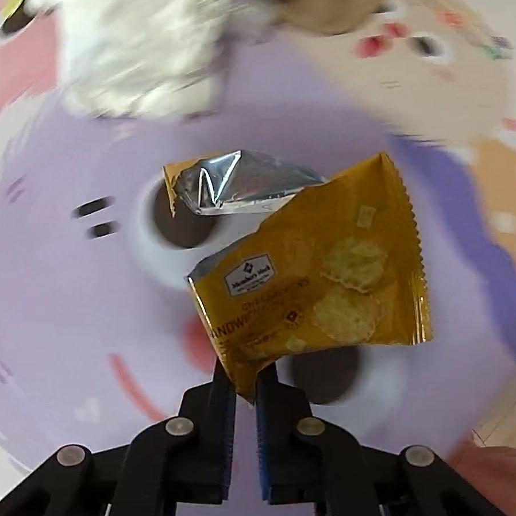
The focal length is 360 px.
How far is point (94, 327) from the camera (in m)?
0.142
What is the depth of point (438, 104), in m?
0.147
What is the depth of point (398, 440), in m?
0.129
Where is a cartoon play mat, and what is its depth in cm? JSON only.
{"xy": [38, 269], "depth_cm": 14.7}
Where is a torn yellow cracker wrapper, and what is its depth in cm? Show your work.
Location: (314, 280)
Edge pixels: (200, 316), (420, 241)
Size in pixels = √((420 - 200)² + (316 - 241)²) = 232 px
True size ≈ 5.6 cm
Distance = focal length · true size / size in pixels = 360 · 5.6 / 232 = 8.7 cm
